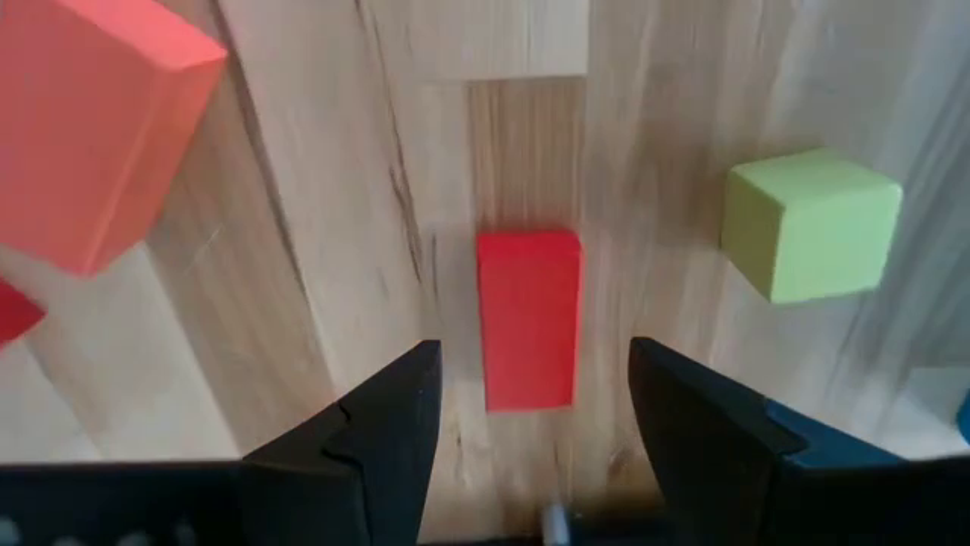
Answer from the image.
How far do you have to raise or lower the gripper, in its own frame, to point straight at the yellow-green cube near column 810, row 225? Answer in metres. 0.025 metres up
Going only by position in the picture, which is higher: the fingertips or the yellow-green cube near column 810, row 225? The yellow-green cube near column 810, row 225
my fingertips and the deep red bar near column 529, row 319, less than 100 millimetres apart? Yes
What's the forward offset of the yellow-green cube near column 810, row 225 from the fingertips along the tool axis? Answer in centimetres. 2.2 centimetres
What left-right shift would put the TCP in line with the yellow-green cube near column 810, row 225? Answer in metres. 0.068 metres to the right
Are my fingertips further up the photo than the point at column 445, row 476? Yes
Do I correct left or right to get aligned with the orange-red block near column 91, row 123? Left
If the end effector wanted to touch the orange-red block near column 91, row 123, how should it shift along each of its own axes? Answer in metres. 0.095 metres to the left / 0.050 metres up / 0.010 metres forward
